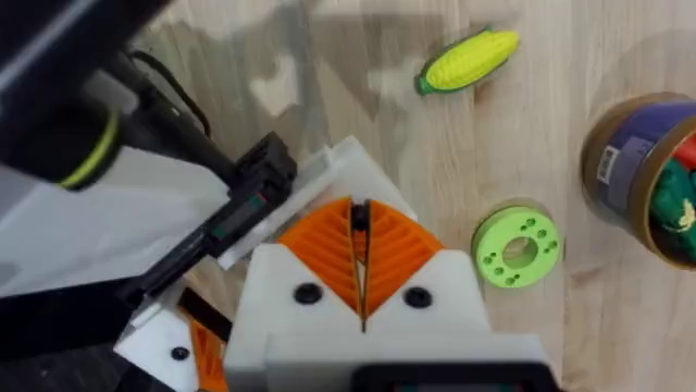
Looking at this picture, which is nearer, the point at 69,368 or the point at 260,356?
the point at 260,356

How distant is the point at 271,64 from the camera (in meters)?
0.344

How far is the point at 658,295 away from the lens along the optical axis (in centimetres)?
46.5

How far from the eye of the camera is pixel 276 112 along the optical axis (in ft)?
1.175

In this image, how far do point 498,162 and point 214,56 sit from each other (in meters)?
0.280

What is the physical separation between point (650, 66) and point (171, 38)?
0.431 metres

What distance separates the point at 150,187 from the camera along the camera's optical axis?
0.446 ft

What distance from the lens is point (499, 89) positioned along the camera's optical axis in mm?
367

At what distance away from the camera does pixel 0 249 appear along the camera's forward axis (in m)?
0.107

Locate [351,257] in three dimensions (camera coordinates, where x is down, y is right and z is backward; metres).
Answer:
(0.028, 0.000, -0.163)

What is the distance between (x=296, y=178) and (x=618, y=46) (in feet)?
1.112

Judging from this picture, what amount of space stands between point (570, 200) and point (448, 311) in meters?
0.342

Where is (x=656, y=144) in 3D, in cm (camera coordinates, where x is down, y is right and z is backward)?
(-3.6, 23.6, -30.9)

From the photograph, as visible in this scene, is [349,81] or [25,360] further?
[25,360]

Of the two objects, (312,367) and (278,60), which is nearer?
(312,367)

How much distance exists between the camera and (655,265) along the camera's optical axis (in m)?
0.450

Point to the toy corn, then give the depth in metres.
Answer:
(467, 60), 0.325 metres

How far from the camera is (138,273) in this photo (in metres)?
0.176
